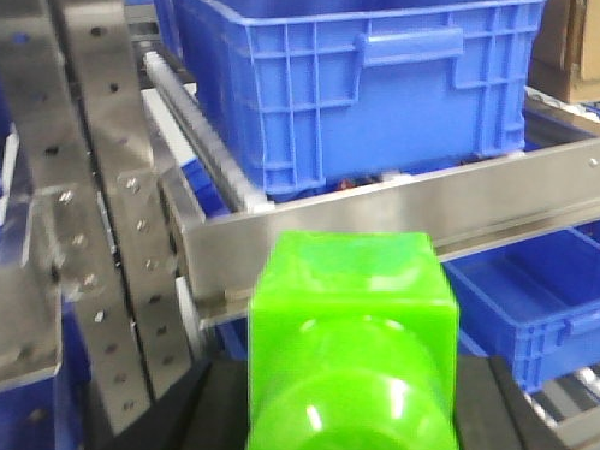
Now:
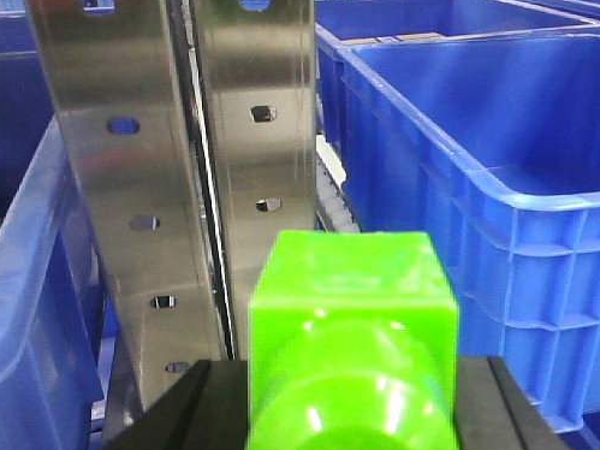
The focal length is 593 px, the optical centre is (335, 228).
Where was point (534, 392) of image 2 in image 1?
[290, 159]
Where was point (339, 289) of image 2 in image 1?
moved
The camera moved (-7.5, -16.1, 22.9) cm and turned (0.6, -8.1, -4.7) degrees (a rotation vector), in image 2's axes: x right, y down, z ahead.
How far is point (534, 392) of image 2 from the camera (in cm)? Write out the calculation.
In image 1: (290, 159)
Lens distortion: small
Without the rotation = (290, 159) rotated by (-0.6, 8.1, 4.7) degrees = (379, 165)
Shift in y = 165 - 392 = -227 px
Pixels from centre = 165 - 228 = -63 px
Depth = (focal length × move down - pixels from centre × move ahead) / shift = (593 × (-16.1) - (-63) × 22.9) / (-227) = (-9547.3 - (-1442.7)) / (-227) = -8104.6 / (-227) = 35.7 cm
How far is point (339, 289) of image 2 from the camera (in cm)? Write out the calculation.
In image 1: it moved, so can't triangulate
Depth ≈ 9.6 cm
